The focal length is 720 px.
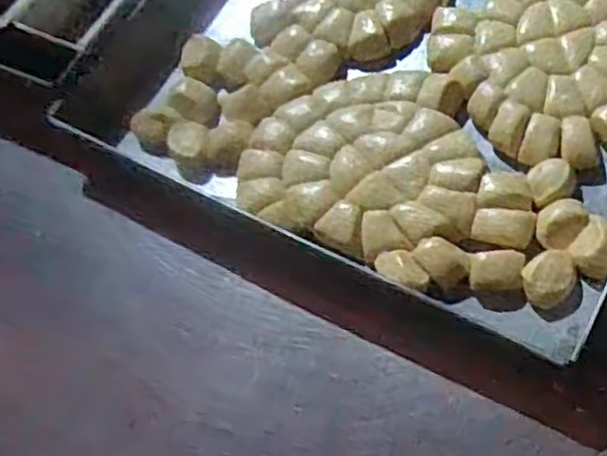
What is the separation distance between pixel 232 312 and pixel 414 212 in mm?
174

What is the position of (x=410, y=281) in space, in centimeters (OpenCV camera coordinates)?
(8.7, 4.4, 58.1)

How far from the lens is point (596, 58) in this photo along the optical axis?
606mm

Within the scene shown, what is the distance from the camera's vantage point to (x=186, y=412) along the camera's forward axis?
2.020ft

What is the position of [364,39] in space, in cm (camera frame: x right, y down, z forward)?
(6.1, -18.1, 70.0)

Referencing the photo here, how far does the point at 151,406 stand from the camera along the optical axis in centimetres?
62.2

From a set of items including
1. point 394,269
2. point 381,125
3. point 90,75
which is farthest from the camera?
point 90,75

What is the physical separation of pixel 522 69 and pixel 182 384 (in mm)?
389

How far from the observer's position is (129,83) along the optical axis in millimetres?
794

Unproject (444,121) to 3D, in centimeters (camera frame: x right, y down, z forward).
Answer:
(12.6, -9.5, 63.5)

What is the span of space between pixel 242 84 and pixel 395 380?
0.313 meters

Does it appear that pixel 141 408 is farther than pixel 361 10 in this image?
No

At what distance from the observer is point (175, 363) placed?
635 millimetres

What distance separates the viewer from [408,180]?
24.02 inches

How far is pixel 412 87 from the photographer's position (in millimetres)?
650

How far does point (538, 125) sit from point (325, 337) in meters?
0.254

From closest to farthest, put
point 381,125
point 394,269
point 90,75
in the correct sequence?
point 394,269
point 381,125
point 90,75

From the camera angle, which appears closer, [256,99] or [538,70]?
[538,70]

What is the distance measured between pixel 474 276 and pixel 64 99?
1.366ft

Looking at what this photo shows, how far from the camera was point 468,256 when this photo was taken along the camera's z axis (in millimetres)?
570

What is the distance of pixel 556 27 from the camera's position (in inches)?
24.90

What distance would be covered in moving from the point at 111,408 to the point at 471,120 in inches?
14.68

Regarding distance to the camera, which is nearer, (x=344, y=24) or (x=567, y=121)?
(x=567, y=121)
